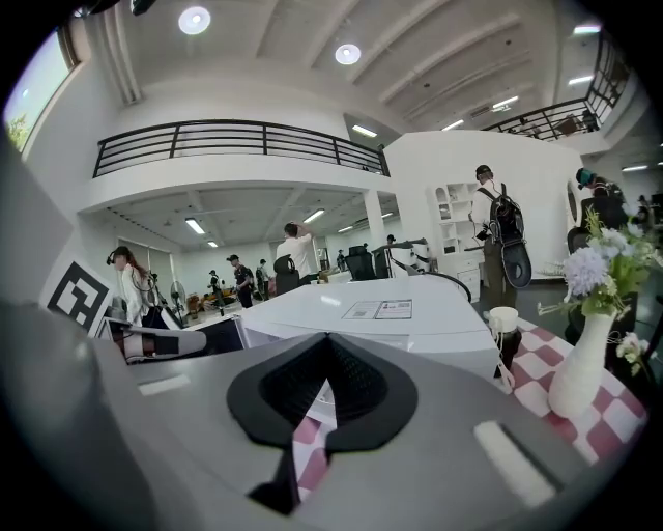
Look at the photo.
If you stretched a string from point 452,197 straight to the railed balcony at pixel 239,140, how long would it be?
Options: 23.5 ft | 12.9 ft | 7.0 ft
12.9 ft
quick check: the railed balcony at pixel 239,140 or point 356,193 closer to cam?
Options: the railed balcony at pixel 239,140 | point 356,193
the railed balcony at pixel 239,140
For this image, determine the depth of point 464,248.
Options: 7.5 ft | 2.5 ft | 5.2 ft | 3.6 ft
7.5 ft
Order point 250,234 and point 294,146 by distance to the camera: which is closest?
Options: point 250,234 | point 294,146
point 294,146
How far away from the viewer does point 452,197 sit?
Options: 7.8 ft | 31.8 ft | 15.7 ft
7.8 ft
